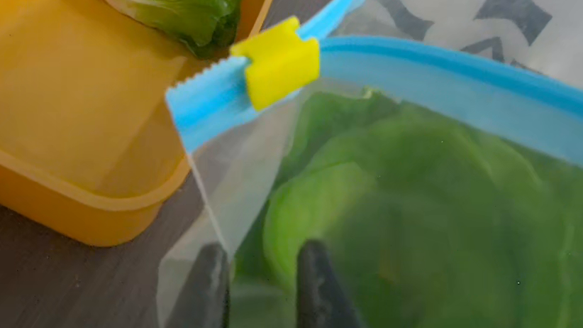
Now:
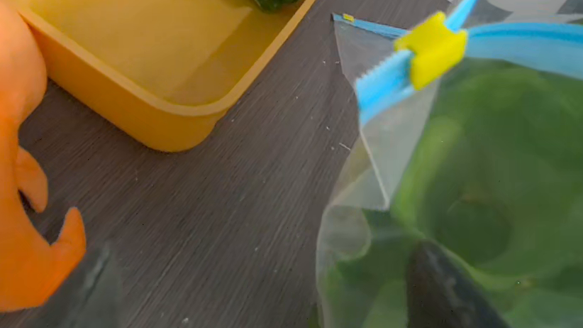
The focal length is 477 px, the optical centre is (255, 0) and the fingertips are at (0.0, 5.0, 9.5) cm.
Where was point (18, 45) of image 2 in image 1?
out of view
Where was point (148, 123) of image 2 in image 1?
[82, 221]
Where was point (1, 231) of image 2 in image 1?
out of view
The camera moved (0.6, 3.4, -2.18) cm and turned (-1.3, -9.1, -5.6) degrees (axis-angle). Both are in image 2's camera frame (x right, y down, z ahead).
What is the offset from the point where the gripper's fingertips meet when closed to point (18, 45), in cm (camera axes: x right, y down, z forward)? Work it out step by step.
Match in image 1: out of view, so can't triangulate
Estimated depth ≈ 31.1 cm
Right of the camera = (x - centre x) · depth / focal length = (18 - 255) · 31.1 / 477 = -15.5 cm
Down from the camera = (y - centre y) · depth / focal length = (45 - 0) · 31.1 / 477 = 2.9 cm
Offset = (right, down, depth) - fingertips = (-15.5, 2.9, 31.1) - (0.0, 5.0, 9.5) = (-15.5, -2.1, 21.6) cm
Between the fingers? no
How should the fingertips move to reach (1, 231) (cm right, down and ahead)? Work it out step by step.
Match in image 1: out of view, so can't triangulate
Estimated depth ≈ 25.7 cm
Right of the camera ≈ -13.7 cm
Down from the camera ≈ 11.7 cm
Offset = (right, down, depth) - fingertips = (-13.7, 11.7, 25.7) - (0.0, 5.0, 9.5) = (-13.7, 6.7, 16.2) cm
Between the fingers? no
